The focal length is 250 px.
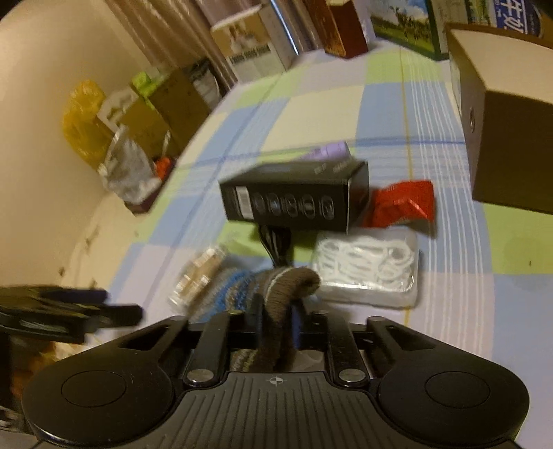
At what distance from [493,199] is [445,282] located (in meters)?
0.103

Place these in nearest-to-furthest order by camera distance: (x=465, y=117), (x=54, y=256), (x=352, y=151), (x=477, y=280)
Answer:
(x=477, y=280)
(x=465, y=117)
(x=352, y=151)
(x=54, y=256)

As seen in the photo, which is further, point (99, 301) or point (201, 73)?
point (201, 73)

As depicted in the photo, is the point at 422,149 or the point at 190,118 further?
the point at 190,118

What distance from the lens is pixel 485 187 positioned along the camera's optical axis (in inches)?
7.05

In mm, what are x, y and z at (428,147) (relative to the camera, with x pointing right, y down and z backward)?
(184, -111, -259)

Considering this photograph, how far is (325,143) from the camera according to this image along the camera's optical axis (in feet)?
1.097

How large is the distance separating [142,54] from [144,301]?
1.995 meters

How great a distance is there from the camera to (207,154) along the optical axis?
453 mm

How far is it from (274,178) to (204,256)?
103mm

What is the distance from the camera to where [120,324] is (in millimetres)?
167

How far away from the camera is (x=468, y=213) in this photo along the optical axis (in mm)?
197

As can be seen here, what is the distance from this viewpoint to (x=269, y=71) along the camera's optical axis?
1.813 feet

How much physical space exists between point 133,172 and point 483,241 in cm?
123.9

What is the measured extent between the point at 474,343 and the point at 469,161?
0.190 meters

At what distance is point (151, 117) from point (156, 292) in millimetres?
1025

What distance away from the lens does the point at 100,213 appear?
51.68 inches

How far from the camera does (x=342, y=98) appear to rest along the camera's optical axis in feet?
1.261

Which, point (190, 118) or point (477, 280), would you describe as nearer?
point (477, 280)

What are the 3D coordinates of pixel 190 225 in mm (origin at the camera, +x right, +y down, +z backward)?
(-121, -20, -354)

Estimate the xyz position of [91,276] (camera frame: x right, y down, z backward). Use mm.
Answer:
(-875, 177, -995)

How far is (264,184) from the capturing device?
220 millimetres

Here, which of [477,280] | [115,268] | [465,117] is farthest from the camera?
[115,268]
